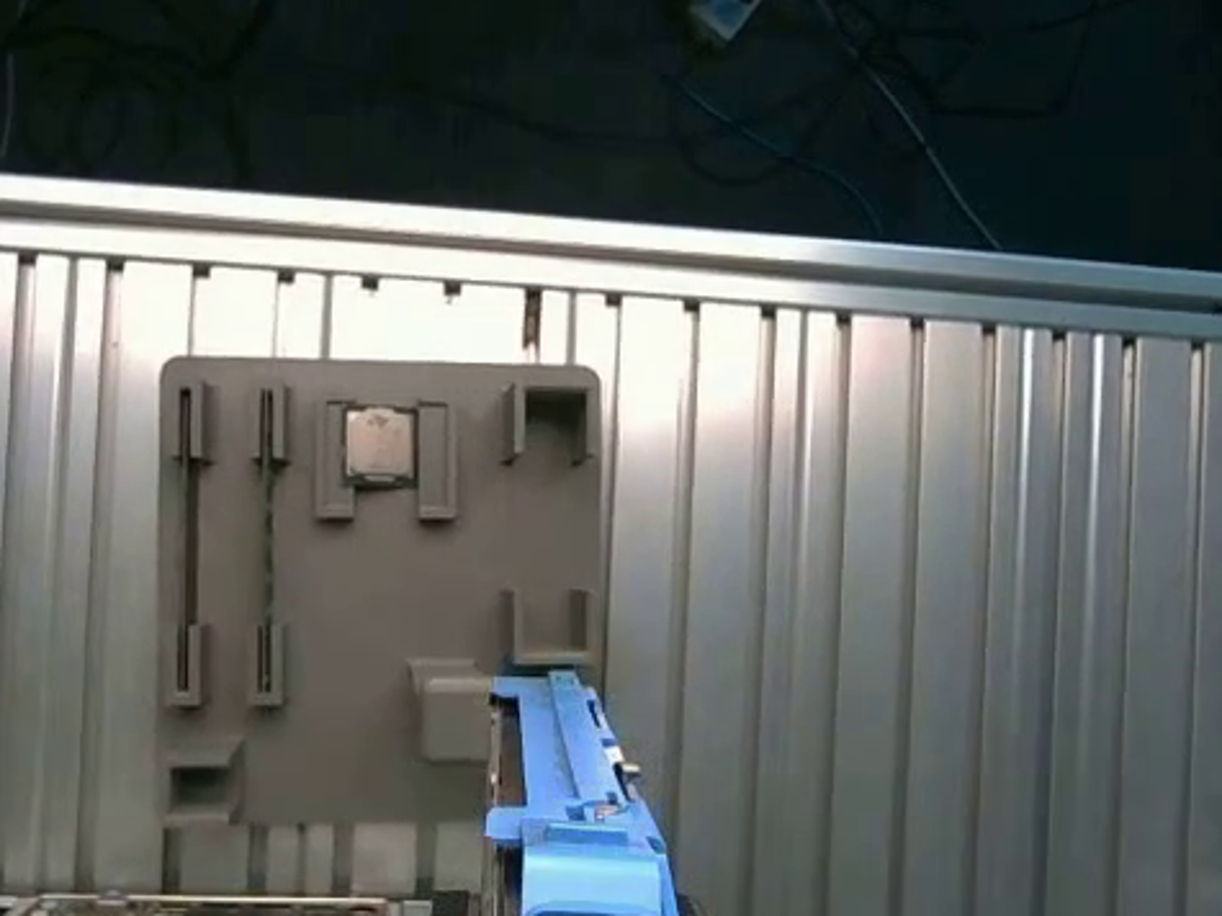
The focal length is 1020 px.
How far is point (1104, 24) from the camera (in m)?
1.42
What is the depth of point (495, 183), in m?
1.34
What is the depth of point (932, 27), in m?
1.40
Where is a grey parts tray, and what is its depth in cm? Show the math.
Location: (384, 528)
Endpoints: (380, 364), (380, 819)
Size in pixels = 819 - 364 = 455 px
Actual size: about 21.5 cm
Distance from the camera = focal length * actual size / size in pixels = 1020 * 21.5 / 455 = 48.2 cm
